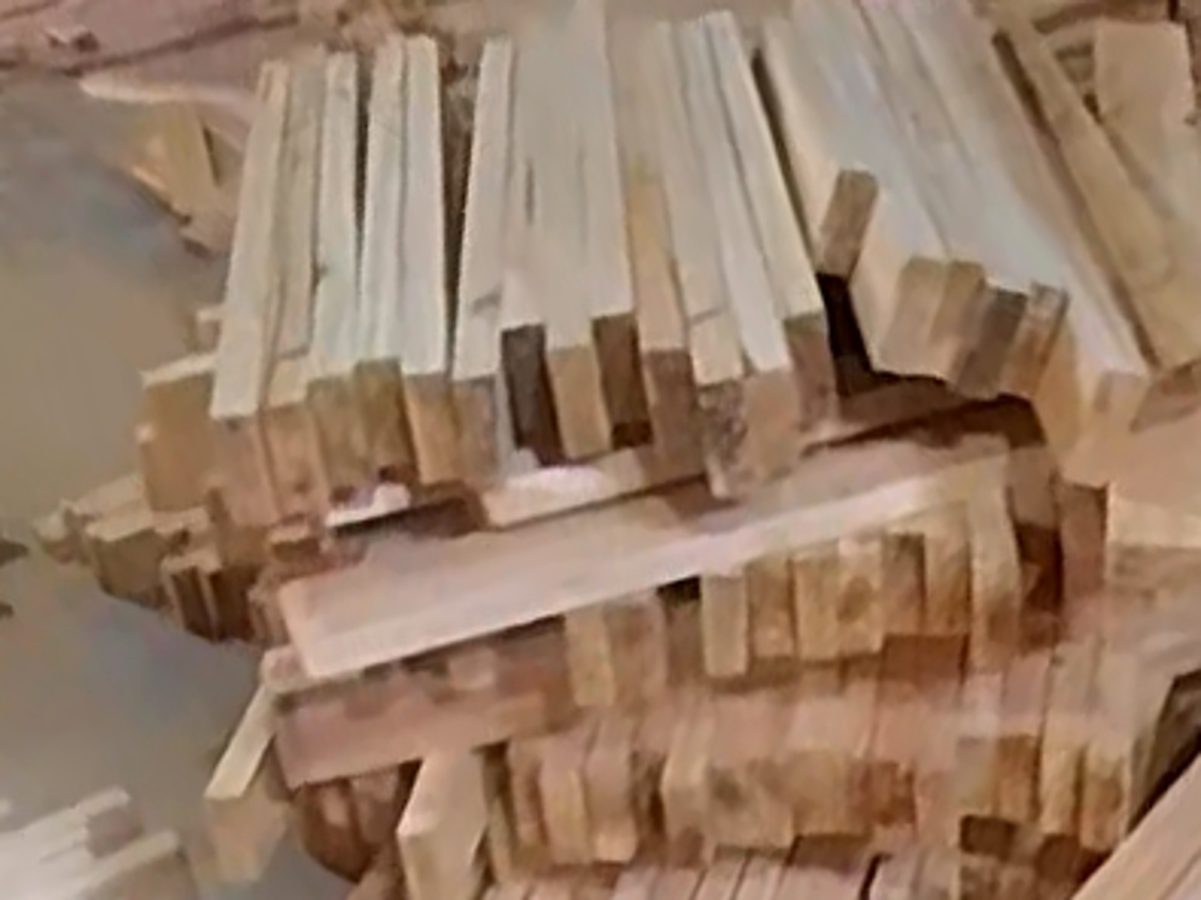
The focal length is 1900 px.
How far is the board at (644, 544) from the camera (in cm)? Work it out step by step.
Opposite edges: (287, 629), (996, 436)
True size ≈ 30.3 cm
Size in the image = √((996 - 287)² + (629 - 436)²) = 735 px
Depth = focal length × true size / size in the image = 1900 × 30.3 / 735 = 78.3 cm
